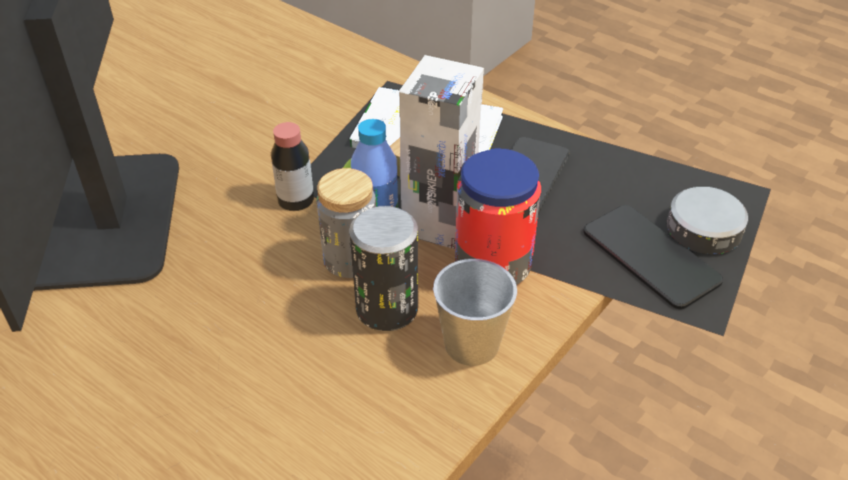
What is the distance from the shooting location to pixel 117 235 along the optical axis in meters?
1.011

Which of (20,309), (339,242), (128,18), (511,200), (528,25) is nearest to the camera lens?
(20,309)

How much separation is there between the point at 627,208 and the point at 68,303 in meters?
0.636

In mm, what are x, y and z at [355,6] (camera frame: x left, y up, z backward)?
(201, 685, -2608)

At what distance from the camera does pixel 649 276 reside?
0.967m

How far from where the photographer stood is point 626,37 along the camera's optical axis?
8.820ft

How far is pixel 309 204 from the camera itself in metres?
1.060

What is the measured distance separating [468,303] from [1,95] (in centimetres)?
47.4

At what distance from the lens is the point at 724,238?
0.980 m

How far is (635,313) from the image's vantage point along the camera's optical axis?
6.217 feet

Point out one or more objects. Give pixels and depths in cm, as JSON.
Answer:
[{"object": "cup", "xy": [474, 299], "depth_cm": 90.7}, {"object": "jar", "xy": [338, 214], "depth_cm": 90.9}]

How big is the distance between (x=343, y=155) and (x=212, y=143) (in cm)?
17.3

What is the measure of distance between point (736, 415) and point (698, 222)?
85.5cm

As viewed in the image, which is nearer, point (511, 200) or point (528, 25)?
point (511, 200)

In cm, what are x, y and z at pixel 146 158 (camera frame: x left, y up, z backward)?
(34.7, 10.2, -111.1)

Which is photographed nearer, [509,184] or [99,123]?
[509,184]

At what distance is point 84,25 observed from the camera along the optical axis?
1025 millimetres

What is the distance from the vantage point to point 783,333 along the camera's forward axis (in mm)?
1855
